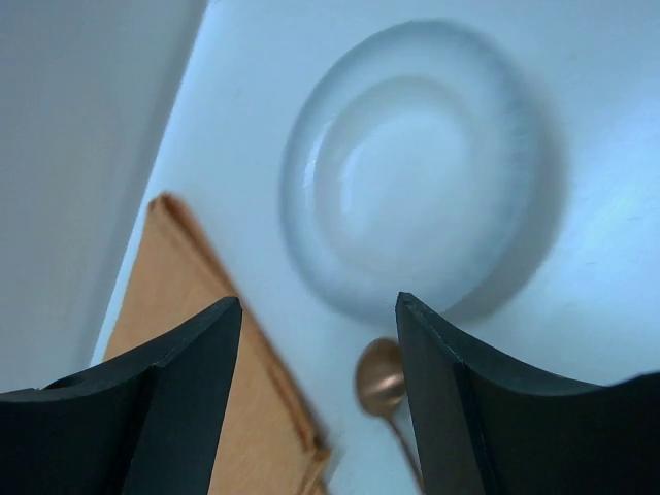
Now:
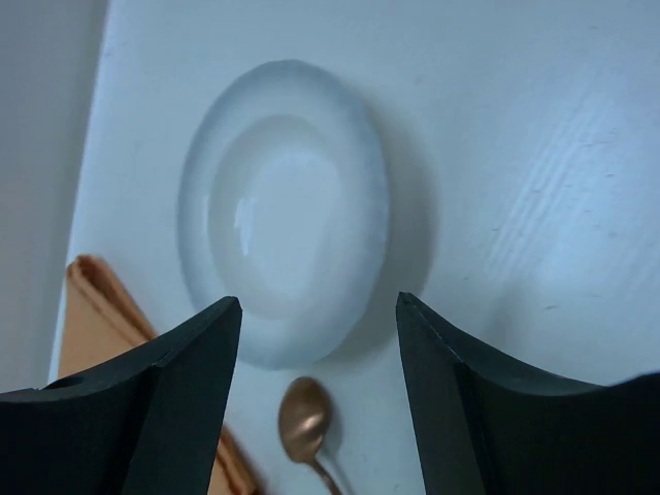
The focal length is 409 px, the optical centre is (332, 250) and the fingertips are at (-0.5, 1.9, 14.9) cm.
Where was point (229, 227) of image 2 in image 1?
[333, 180]
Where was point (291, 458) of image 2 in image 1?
[365, 411]
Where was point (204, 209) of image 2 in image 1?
[313, 158]
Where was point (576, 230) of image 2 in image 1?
out of view
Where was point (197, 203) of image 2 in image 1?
[306, 152]
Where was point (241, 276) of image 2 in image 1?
[339, 229]
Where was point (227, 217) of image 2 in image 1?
[333, 169]
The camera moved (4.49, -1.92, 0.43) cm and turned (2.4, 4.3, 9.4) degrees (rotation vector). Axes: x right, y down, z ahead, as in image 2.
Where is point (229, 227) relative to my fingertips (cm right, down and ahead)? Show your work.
Match in image 1: (333, 180)
Lens distortion: small
Corrected for the turn = (333, 180) rotated by (-2.4, -4.3, -9.4) degrees = (292, 201)
Parallax in x = 292 − 229 = 63 px
Pixels from centre = 292 − 332 = -40 px
Depth = (focal length × move right − pixels from centre × move ahead) / parallax = (409 × 4.49 − (-40) × 0.43) / 63 = (1836.41 − (-17.2)) / 63 = 1853.61 / 63 = 29.4 cm
Right of the camera = (x − centre x) × depth / focal length = (229 − 332) × 29.4 / 409 = -7.4 cm
Down from the camera = (y − centre y) × depth / focal length = (227 − 250) × 29.4 / 409 = -1.7 cm
From the fingertips = (right, down, depth) − fingertips = (-7.4, -1.7, 29.4) − (-0.5, 1.9, 14.9) = (-6.9, -3.6, 14.5) cm
Would the fingertips close on that exact spot? no
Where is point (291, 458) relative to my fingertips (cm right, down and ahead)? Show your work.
Match in image 1: (365, 411)
Lens distortion: small
Corrected for the turn = (365, 411) rotated by (-2.4, -4.3, -9.4) degrees = (362, 425)
Parallax in x = 362 − 291 = 71 px
Pixels from centre = 362 − 332 = 30 px
Depth = (focal length × move right − pixels from centre × move ahead) / parallax = (409 × 4.49 − 30 × 0.43) / 71 = (1836.41 − 12.9) / 71 = 1823.51 / 71 = 25.7 cm
Right of the camera = (x − centre x) × depth / focal length = (291 − 332) × 25.7 / 409 = -2.6 cm
Down from the camera = (y − centre y) × depth / focal length = (458 − 250) × 25.7 / 409 = 13.1 cm
From the fingertips = (right, down, depth) − fingertips = (-2.6, 13.1, 25.7) − (-0.5, 1.9, 14.9) = (-2.1, 11.2, 10.8) cm
Would the fingertips close on that exact spot? no
